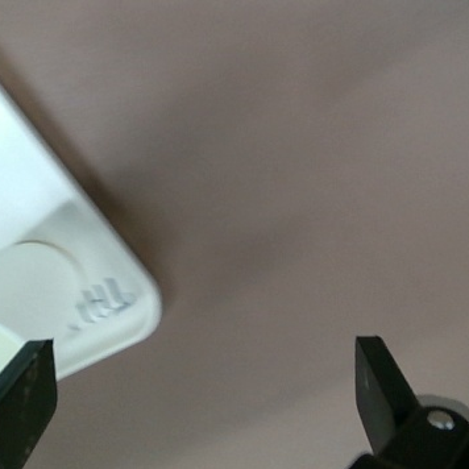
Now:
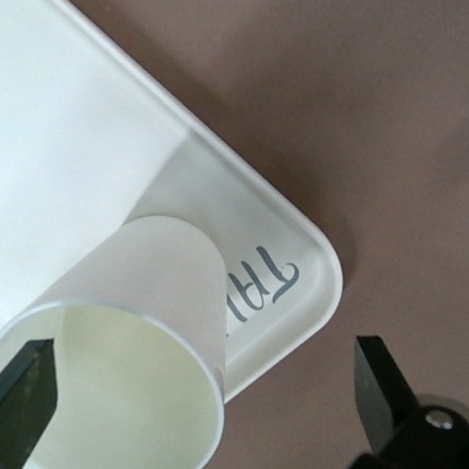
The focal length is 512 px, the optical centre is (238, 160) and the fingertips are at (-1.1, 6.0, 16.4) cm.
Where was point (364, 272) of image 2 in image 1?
[179, 308]
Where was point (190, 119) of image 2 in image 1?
[73, 188]
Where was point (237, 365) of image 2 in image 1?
[80, 351]
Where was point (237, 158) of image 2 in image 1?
[104, 220]
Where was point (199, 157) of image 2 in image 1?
[76, 211]
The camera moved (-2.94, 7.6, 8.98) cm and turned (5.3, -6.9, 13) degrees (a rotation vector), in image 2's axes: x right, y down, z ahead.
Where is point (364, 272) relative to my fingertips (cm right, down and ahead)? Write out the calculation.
Same point in image 1: (179, 308)
Lens distortion: small
With the camera's turn undone = (179, 308) rotated by (-5.3, 6.9, -13) degrees = (281, 363)
Disparity in y = 363 - 272 = 91 px
Pixels from centre = 363 - 160 = 203 px
Depth = (focal length * move down - pixels from centre * move ahead) / disparity = (512 * 7.6 - 203 * 8.98) / 91 = (3891.2 - 1822.94) / 91 = 2068.26 / 91 = 22.7 cm
Right of the camera = (x - centre x) * depth / focal length = (364 - 238) * 22.7 / 512 = 5.6 cm
Down from the camera = (y - centre y) * depth / focal length = (272 - 160) * 22.7 / 512 = 5.0 cm
Offset = (right, down, depth) - fingertips = (5.6, 5.0, 22.7) - (-1.1, 6.0, 16.4) = (6.7, -1.0, 6.3) cm
Between the fingers? no
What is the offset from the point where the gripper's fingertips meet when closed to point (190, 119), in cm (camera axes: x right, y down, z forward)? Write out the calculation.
Same point in image 1: (73, 188)
Lens distortion: small
With the camera's turn undone = (73, 188) rotated by (-5.3, 6.9, -13) degrees = (152, 263)
Disparity in y = 263 - 119 = 144 px
Pixels from centre = 263 - 160 = 103 px
Depth = (focal length * move down - pixels from centre * move ahead) / disparity = (512 * 7.6 - 103 * 8.98) / 144 = (3891.2 - 924.94) / 144 = 2966.26 / 144 = 20.6 cm
Right of the camera = (x - centre x) * depth / focal length = (190 - 238) * 20.6 / 512 = -1.9 cm
Down from the camera = (y - centre y) * depth / focal length = (119 - 160) * 20.6 / 512 = -1.6 cm
Offset = (right, down, depth) - fingertips = (-1.9, -1.6, 20.6) - (-1.1, 6.0, 16.4) = (-0.8, -7.6, 4.2) cm
Between the fingers? no
